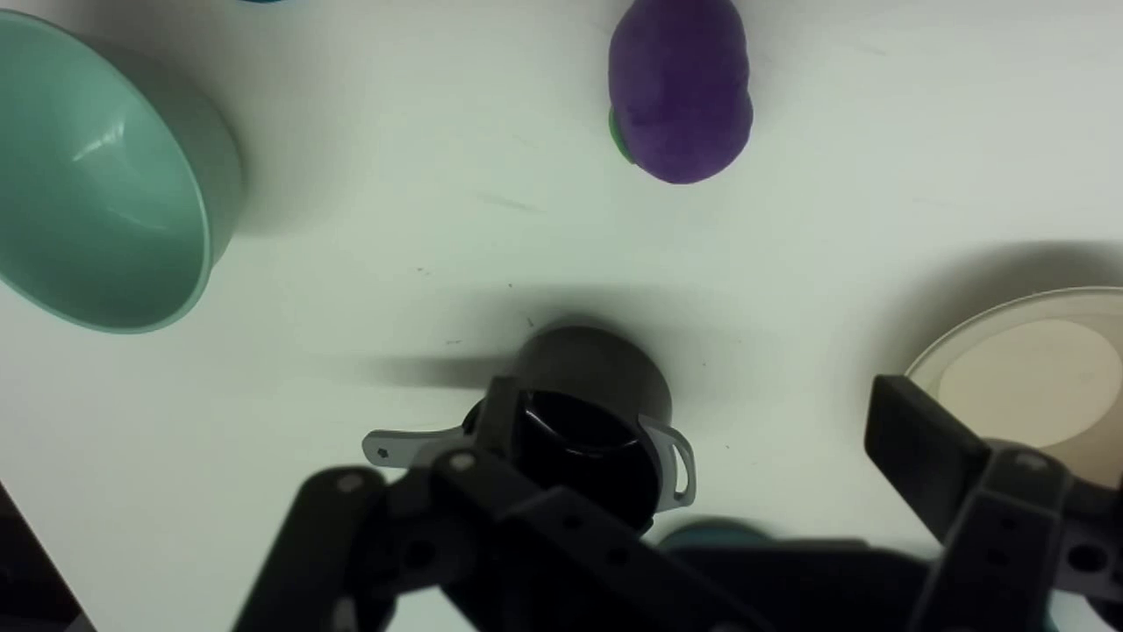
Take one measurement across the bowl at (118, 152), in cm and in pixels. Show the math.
Real span ≈ 15.3 cm
Edges: (120, 48), (120, 332)
Span in the image = 332 − 48 = 284 px
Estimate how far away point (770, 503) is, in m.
0.444
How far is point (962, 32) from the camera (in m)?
0.288
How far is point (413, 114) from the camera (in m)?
0.359
